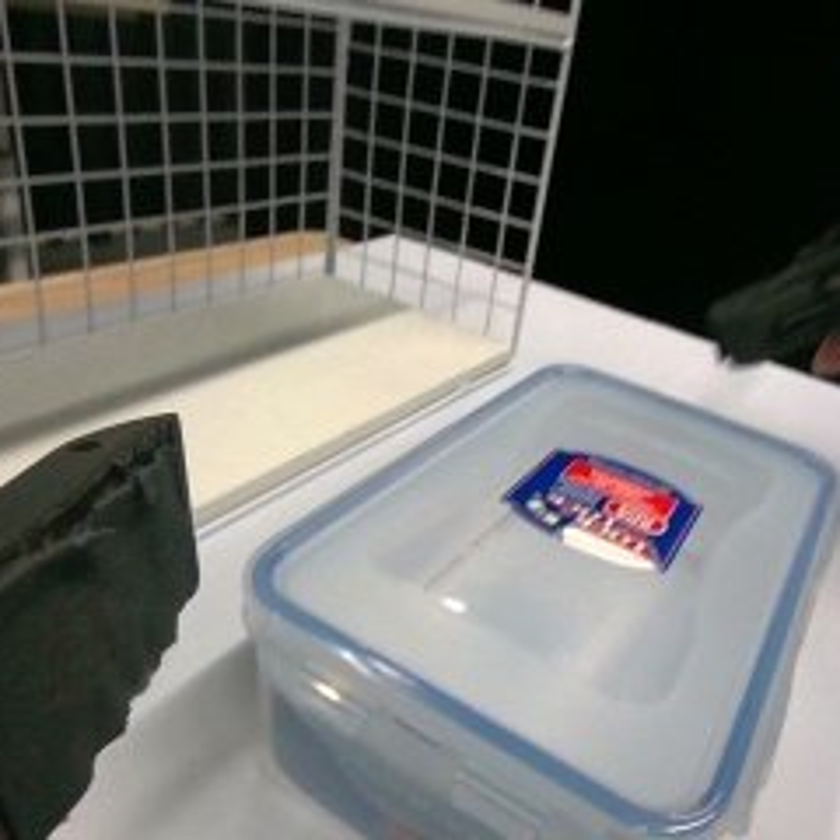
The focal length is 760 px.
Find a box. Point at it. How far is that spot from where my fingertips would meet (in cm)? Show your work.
Where the fingertips would meet: pixel (558, 471), depth ≈ 11.4 cm
Box: pixel (547, 582), depth ≈ 19.7 cm
Ahead = object depth − fingertip depth = 19.7 − 11.4 = 8.3 cm
Right of the fingertips ≈ 0.4 cm
Down from the fingertips ≈ 3.5 cm
Distance = √(ahead² + right² + down²) = √(8.3² + 0.4² + 3.5²) = 9.0 cm
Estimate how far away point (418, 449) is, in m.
0.245
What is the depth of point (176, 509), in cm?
8.5
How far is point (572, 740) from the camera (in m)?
0.156
